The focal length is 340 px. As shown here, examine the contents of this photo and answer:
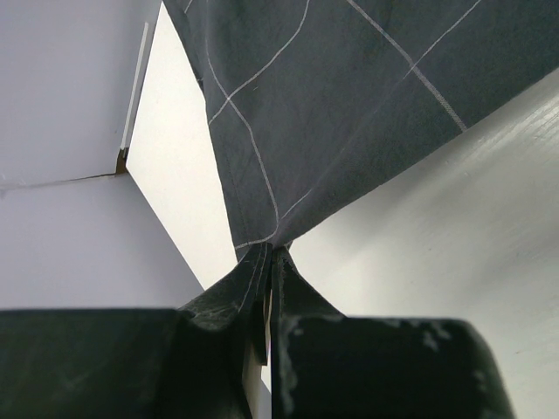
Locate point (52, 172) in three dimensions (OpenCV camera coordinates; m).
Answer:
(-0.279, -0.049, 0.409)

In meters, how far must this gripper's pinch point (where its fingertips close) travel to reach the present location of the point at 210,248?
0.21

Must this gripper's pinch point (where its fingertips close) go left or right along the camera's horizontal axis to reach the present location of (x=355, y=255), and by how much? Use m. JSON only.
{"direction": "right", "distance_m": 0.052}

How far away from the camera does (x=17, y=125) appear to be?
0.34 m

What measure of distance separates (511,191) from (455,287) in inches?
2.30

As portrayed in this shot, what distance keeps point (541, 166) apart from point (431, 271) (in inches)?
2.93

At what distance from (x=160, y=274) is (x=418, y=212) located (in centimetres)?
32.3

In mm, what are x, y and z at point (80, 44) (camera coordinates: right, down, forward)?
(-195, -162, 326)

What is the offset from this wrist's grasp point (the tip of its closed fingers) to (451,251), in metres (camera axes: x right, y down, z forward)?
(0.093, 0.004, 0.030)

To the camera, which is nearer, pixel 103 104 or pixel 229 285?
pixel 229 285

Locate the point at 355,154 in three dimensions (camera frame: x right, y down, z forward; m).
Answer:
(0.041, -0.033, 0.193)

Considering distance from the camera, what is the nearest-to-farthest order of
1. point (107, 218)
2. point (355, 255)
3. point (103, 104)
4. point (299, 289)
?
point (299, 289) → point (355, 255) → point (103, 104) → point (107, 218)

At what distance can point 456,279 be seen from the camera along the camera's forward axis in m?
0.18

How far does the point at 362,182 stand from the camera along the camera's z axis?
186 mm

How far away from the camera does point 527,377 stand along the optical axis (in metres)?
0.17

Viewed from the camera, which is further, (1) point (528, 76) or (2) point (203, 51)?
(2) point (203, 51)

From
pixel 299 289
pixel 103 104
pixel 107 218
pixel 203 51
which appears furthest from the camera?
pixel 107 218

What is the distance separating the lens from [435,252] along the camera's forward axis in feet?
0.61

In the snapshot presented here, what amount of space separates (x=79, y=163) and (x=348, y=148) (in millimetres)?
373

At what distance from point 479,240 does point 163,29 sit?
0.31 m

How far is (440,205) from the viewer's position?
0.18 metres

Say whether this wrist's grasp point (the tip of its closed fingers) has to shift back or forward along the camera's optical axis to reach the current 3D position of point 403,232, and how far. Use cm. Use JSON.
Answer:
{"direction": "forward", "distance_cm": 4.6}

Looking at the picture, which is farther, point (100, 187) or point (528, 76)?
point (100, 187)

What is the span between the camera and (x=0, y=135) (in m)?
0.34

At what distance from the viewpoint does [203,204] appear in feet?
1.09

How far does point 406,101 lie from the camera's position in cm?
17.7
